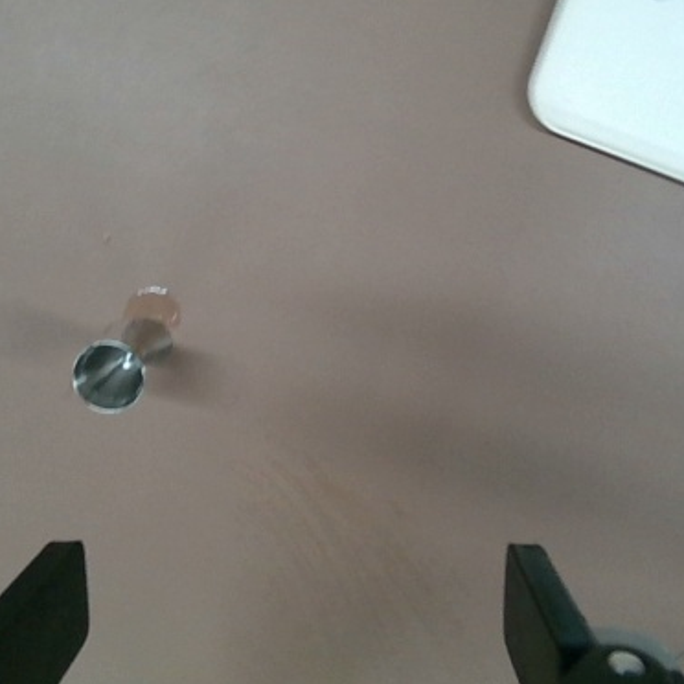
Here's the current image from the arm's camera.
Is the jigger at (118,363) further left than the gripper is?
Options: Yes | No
Yes
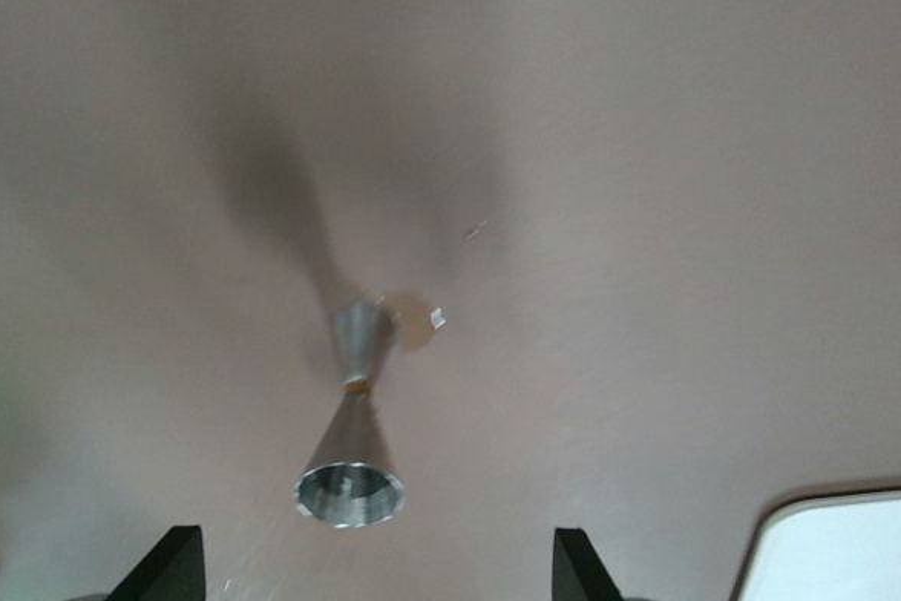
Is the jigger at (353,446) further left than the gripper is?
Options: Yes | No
Yes
